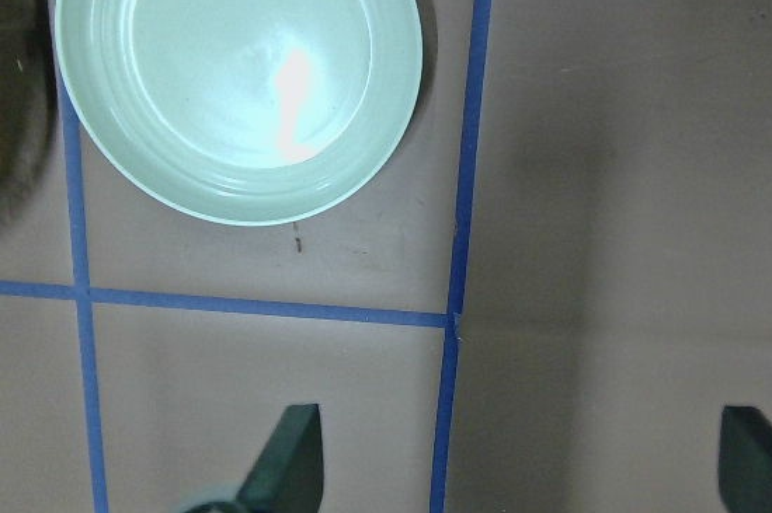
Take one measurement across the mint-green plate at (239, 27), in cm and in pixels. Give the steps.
Physical size ≈ 19.8 cm
Edges: (58, 49), (420, 49)
Size in the image = 420 - 58 = 362 px
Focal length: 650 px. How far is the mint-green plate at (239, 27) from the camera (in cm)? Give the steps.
Depth = focal length × physical size / size in the image = 650 × 19.8 / 362 = 35.6 cm
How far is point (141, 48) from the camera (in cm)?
37.1
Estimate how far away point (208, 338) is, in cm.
42.5
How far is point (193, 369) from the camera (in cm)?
43.0
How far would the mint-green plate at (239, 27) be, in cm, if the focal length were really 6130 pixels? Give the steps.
Depth = focal length × physical size / size in the image = 6130 × 19.8 / 362 = 335.3 cm
